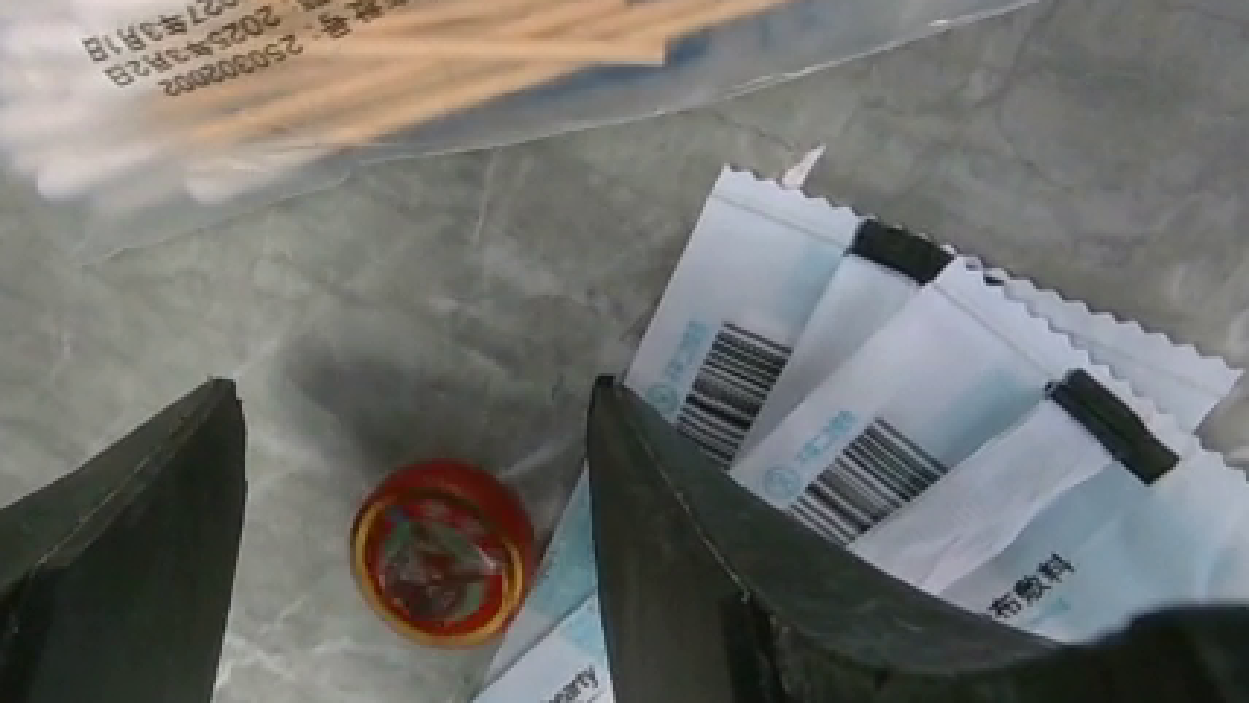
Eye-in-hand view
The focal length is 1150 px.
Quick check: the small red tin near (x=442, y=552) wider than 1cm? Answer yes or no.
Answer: Yes
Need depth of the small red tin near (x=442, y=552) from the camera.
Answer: 16cm
